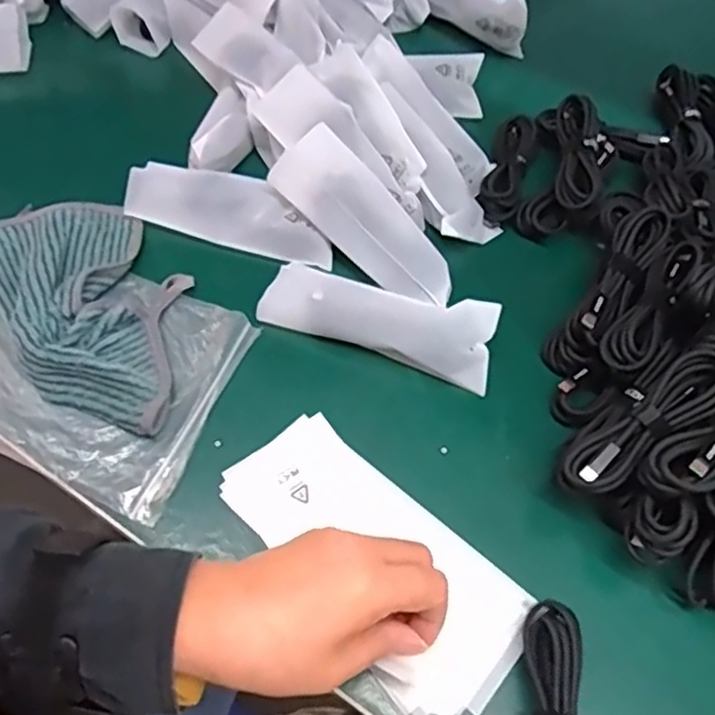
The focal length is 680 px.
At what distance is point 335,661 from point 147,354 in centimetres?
23.6

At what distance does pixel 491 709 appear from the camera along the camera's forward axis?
0.348 metres

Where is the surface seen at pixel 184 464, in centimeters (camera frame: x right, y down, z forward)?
(-10.4, 6.4, 40.7)

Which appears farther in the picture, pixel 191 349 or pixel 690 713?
pixel 191 349

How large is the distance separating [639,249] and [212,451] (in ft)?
1.012

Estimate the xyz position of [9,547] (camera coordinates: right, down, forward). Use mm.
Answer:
(-155, 85, 300)

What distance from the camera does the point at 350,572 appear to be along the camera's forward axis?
30.3cm

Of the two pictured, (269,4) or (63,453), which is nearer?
(63,453)

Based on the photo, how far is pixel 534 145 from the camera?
55.0 centimetres

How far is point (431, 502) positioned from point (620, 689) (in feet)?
0.474

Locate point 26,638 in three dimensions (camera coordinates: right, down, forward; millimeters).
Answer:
(-141, 119, 287)

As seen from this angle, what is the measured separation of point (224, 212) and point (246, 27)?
160 millimetres

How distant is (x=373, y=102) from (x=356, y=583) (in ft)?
1.220

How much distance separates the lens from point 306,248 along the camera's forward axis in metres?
0.488

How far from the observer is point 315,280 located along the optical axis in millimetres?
464

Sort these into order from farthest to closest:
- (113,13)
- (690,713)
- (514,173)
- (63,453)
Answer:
(113,13) → (514,173) → (63,453) → (690,713)

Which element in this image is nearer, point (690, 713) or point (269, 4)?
point (690, 713)

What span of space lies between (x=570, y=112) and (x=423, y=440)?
0.975 feet

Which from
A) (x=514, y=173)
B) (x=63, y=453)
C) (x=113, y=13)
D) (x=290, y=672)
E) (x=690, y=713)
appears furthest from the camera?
(x=113, y=13)

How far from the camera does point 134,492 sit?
0.396 metres

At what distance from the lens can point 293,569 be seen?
313 mm

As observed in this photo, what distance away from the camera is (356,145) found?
1.638ft

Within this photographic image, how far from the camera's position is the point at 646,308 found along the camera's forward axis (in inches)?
16.77
